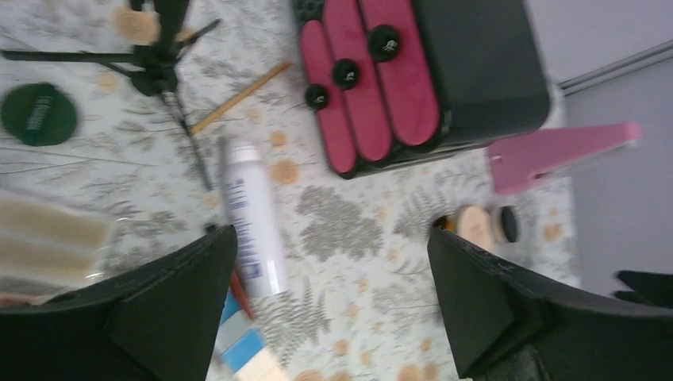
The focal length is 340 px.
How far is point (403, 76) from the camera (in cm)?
29.6
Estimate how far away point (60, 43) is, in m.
0.294
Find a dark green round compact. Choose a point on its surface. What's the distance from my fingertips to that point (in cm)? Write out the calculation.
Where the fingertips would meet: pixel (333, 237), depth: about 14.9 cm
Dark green round compact: pixel (38, 111), depth: about 27.1 cm
Forward = object depth - fingertip depth = 27.1 - 14.9 = 12.2 cm
Right of the fingertips: about -23.8 cm
Down from the fingertips: about -8.5 cm
Distance = sqrt(forward^2 + right^2 + down^2) = sqrt(12.2^2 + (-23.8)^2 + (-8.5)^2) = 28.1 cm
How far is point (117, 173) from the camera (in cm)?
30.2
